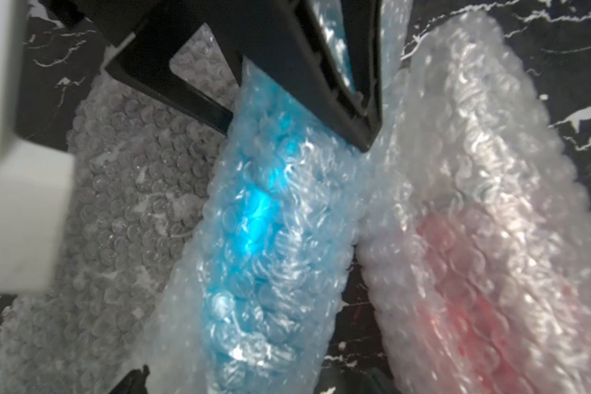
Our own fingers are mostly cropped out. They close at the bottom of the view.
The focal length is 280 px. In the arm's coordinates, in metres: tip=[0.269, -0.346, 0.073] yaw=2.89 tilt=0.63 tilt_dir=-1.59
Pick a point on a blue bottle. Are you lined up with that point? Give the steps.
Blue bottle: at (253, 248)
Where the gripper would land if lowered vertically: (257, 380)
Offset right in the picture ≈ 0.000 m
Offset up in the picture ≈ 0.042 m
Picture right, in the arm's axes = (cos(yaw), sin(yaw)) = (cos(2.89), sin(2.89)) = (-0.969, 0.249)
Picture up, in the arm's axes = (-sin(yaw), cos(yaw)) = (-0.249, -0.969)
Move = offset right × picture right + offset up × picture up = 0.000 × (-0.969, 0.249) + 0.042 × (-0.249, -0.969) = (-0.010, -0.041) m
Target = tip + move = (0.269, -0.346) + (-0.010, -0.041) = (0.259, -0.387) m
Length of the move = √((-0.010)² + (-0.041)²) = 0.042 m
Lined up (within 0.02 m)? 0.042 ≥ 0.02, so no
